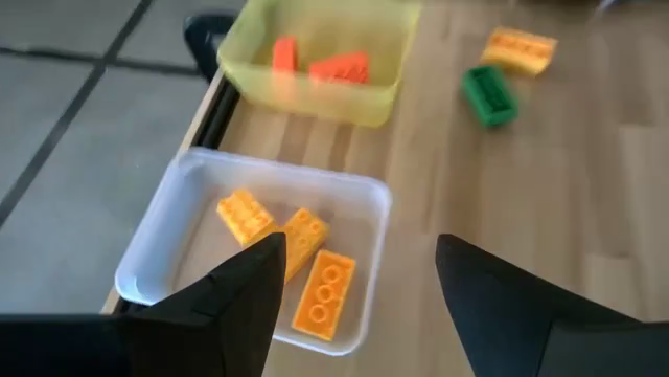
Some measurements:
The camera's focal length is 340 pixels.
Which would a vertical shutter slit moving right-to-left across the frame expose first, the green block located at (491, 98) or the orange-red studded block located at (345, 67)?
The green block.

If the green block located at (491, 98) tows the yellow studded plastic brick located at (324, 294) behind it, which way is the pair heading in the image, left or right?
Right.

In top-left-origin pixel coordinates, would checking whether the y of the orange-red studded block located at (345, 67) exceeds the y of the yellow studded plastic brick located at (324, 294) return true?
No.

